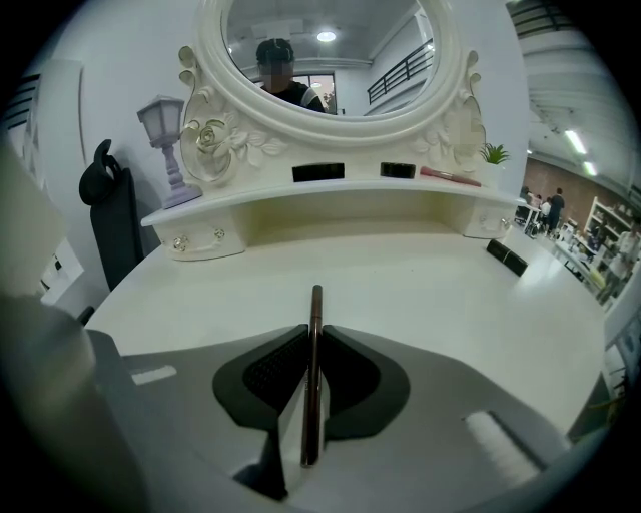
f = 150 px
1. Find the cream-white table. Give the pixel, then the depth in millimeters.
(x=422, y=300), 126 mm
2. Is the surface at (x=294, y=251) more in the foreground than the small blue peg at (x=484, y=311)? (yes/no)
No small blue peg in view, so I can't say.
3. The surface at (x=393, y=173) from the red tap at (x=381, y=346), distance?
I don't see any red tap in this image.
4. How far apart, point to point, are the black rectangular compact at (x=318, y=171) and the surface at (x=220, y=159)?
roughly 208 mm
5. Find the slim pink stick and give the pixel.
(x=452, y=178)
